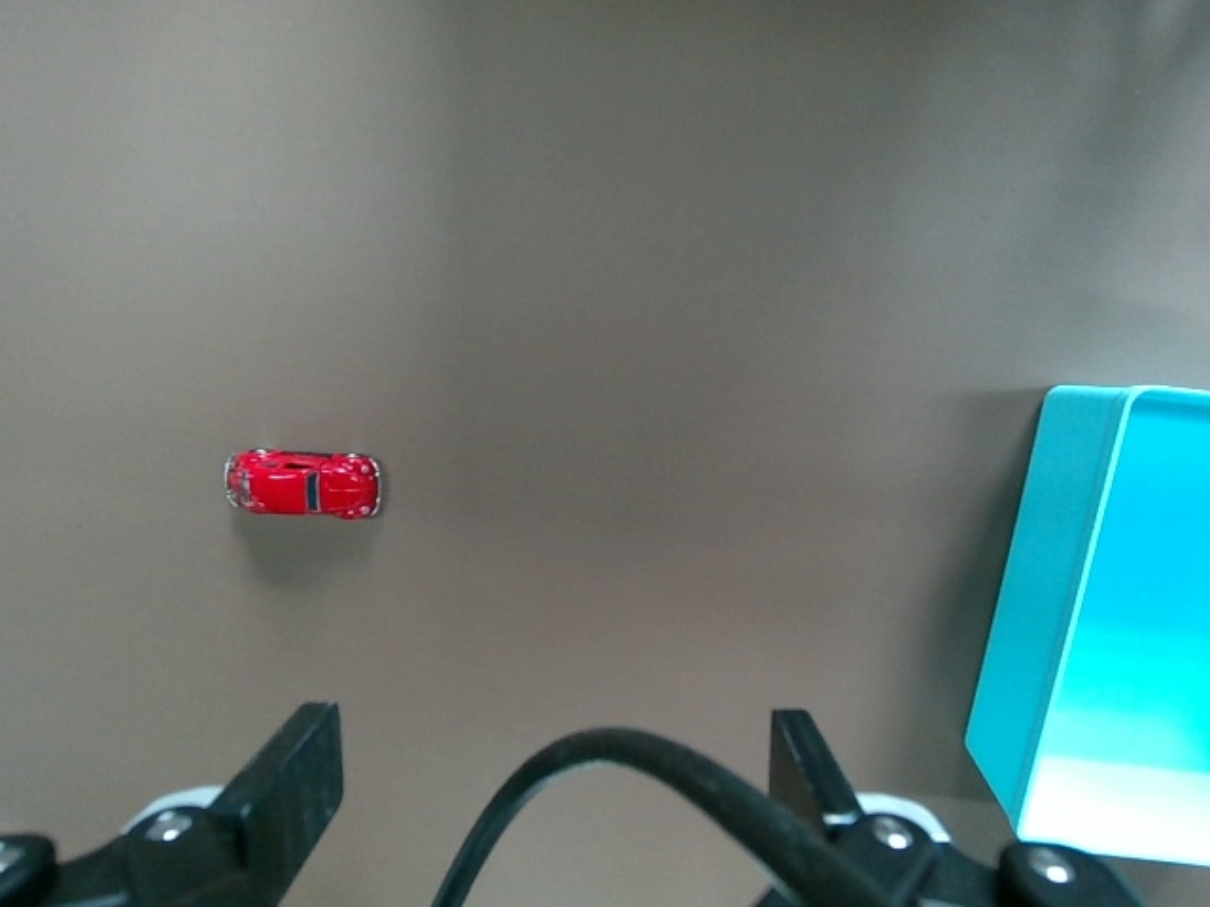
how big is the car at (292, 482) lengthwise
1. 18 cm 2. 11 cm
2.
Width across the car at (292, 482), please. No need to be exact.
4 cm
